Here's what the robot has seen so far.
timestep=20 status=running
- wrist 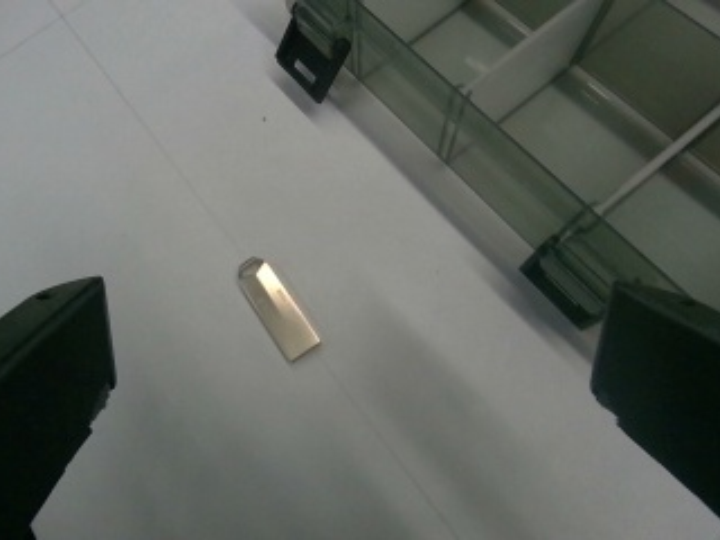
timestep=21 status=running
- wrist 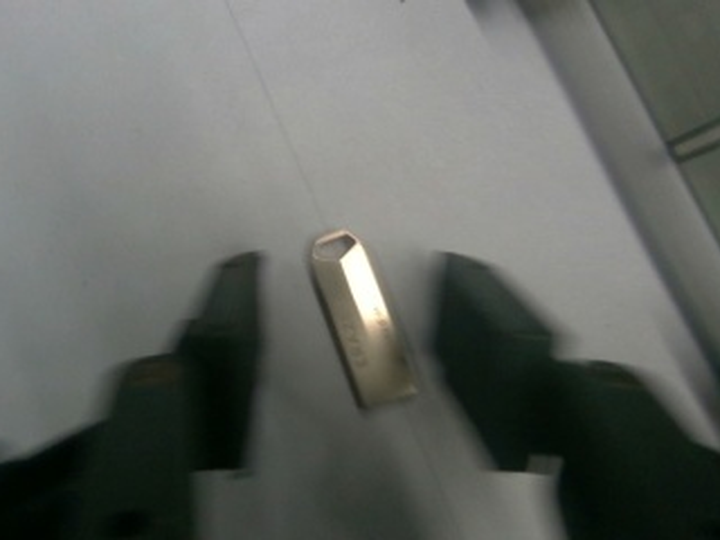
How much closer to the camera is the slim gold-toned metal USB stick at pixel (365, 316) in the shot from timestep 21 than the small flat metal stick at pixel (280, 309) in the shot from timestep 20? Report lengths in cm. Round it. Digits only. 6
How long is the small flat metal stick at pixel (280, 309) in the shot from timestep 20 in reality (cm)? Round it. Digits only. 4
